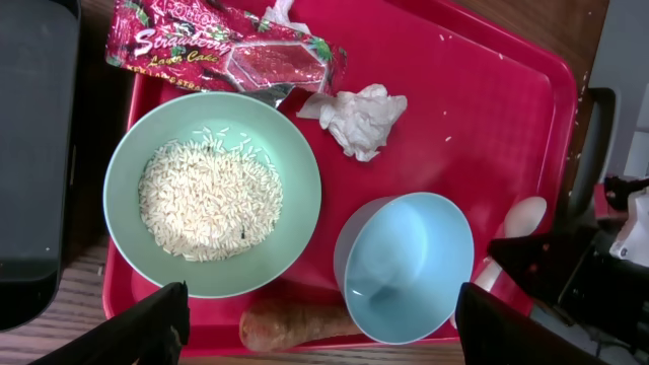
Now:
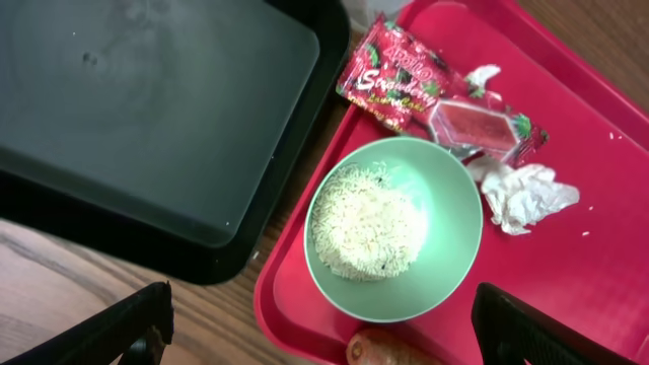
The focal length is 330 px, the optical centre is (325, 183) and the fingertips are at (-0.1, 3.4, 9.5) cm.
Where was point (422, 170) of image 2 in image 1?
[248, 125]
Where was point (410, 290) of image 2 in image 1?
[281, 248]
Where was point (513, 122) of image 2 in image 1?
[311, 47]
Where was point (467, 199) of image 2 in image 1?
[295, 140]
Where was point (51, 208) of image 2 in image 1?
out of view
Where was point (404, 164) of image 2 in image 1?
[230, 124]
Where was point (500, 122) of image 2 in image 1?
[299, 51]
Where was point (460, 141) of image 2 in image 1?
[267, 82]
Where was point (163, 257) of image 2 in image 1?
out of view
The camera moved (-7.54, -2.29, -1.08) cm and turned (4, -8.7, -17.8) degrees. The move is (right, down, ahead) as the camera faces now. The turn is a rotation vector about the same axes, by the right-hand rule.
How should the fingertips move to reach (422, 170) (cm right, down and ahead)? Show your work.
Same point in image 1: (248, 125)
Lens distortion: small
Without the rotation = (248, 125) rotated by (-4, 8.7, 17.8) degrees = (316, 137)
Shift in x = 316 - 422 = -106 px
Pixels from centre = 316 - 325 = -9 px
Depth = (focal length * move right - pixels from centre * move ahead) / shift = (330 * (-7.54) - (-9) * (-1.08)) / (-106) = (-2488.2 - 9.72) / (-106) = -2497.92 / (-106) = 23.6 cm
Right of the camera = (x - centre x) * depth / focal length = (422 - 325) * 23.6 / 330 = 6.9 cm
Down from the camera = (y - centre y) * depth / focal length = (170 - 183) * 23.6 / 330 = -0.9 cm
Offset = (right, down, depth) - fingertips = (6.9, -0.9, 23.6) - (-0.1, 3.4, 9.5) = (7.0, -4.3, 14.1) cm
Would closing now pinch that exact spot? no
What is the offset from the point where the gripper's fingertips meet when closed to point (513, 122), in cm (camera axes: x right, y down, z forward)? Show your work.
Same point in image 1: (311, 47)
Lens distortion: small
Without the rotation = (311, 47) rotated by (-4, 8.7, 17.8) degrees = (399, 81)
Shift in x = 399 - 513 = -114 px
Pixels from centre = 399 - 325 = 74 px
Depth = (focal length * move right - pixels from centre * move ahead) / shift = (330 * (-7.54) - 74 * (-1.08)) / (-114) = (-2488.2 - (-79.92)) / (-114) = -2408.28 / (-114) = 21.1 cm
Right of the camera ≈ 12.2 cm
Down from the camera ≈ -4.0 cm
Offset = (right, down, depth) - fingertips = (12.2, -4.0, 21.1) - (-0.1, 3.4, 9.5) = (12.3, -7.4, 11.6) cm
Would closing now pinch that exact spot? no
